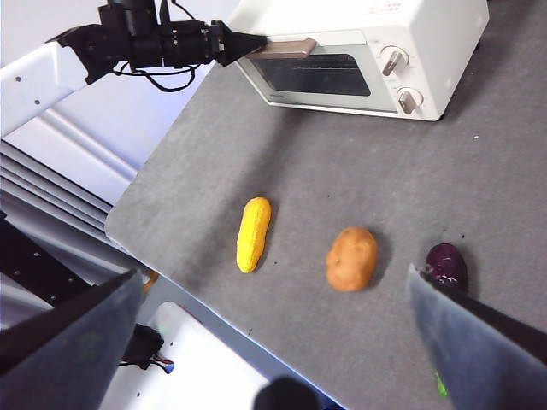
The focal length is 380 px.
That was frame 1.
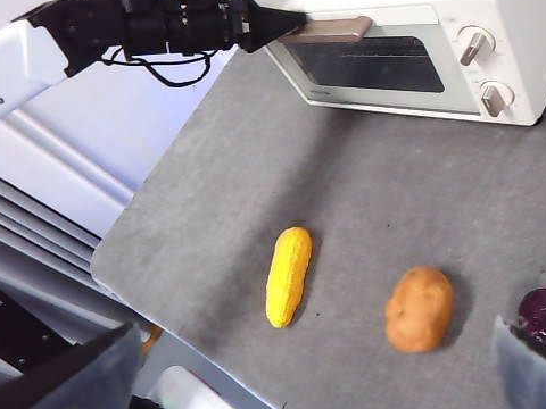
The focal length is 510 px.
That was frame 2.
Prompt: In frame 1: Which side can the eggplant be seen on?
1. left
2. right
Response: 2.

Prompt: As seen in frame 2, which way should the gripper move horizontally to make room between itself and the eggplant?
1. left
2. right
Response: 1.

